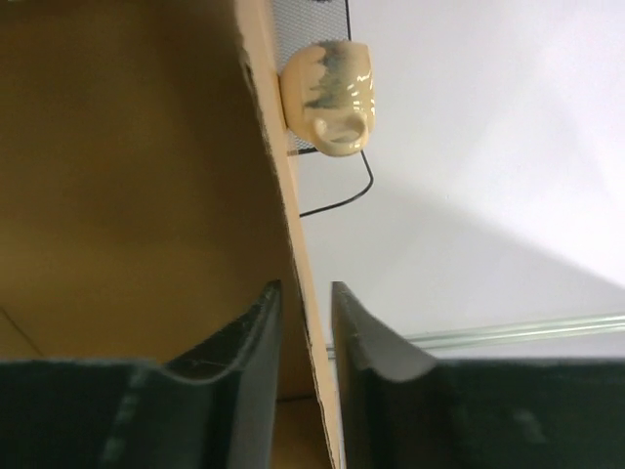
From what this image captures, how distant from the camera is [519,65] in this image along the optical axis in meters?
0.51

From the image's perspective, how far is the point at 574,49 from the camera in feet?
1.63

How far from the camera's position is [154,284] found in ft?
0.66

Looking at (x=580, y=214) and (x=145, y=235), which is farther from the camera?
(x=580, y=214)

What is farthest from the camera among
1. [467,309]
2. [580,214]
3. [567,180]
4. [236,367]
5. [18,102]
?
[467,309]

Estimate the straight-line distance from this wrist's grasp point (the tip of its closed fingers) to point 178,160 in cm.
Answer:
7.7

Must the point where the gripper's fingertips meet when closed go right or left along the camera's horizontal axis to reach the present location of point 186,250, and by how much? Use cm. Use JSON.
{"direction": "left", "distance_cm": 6.0}

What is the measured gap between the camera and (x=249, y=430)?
0.243 ft

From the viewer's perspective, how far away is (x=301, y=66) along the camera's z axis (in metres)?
0.35

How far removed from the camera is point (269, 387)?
108mm

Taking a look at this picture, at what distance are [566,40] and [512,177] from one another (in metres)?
0.20

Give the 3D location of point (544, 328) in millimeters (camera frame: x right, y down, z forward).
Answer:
(492, 196, 797)

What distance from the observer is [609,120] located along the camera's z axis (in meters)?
0.55

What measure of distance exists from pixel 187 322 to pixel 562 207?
2.157 feet

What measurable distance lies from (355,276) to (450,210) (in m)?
0.21

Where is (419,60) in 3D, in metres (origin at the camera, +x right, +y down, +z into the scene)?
(0.144, -0.232, 0.503)

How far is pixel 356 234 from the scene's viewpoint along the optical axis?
26.42 inches

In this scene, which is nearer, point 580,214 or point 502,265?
point 580,214

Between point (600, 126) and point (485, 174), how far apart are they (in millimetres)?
168

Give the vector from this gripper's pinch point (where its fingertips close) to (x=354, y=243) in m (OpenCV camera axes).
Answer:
(0.079, -0.006, 0.534)

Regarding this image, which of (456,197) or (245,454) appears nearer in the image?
(245,454)

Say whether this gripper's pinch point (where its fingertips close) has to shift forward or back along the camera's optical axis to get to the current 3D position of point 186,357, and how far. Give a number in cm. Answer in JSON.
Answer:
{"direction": "back", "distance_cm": 7.1}

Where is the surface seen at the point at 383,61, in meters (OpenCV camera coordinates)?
(0.096, -0.231, 0.503)

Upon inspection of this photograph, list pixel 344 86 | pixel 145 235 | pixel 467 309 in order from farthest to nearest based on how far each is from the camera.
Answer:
1. pixel 467 309
2. pixel 344 86
3. pixel 145 235

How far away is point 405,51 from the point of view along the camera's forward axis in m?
0.50

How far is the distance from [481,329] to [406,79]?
0.56 m

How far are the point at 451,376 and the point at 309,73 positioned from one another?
14.05 inches
